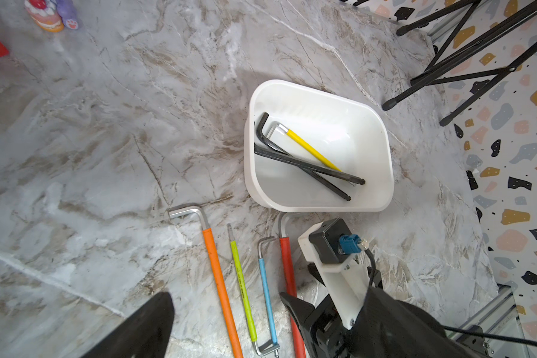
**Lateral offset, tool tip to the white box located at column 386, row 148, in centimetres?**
18.9 centimetres to the right

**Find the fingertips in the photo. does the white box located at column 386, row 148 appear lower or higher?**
higher

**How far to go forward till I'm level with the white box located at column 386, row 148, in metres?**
around 0.253 metres

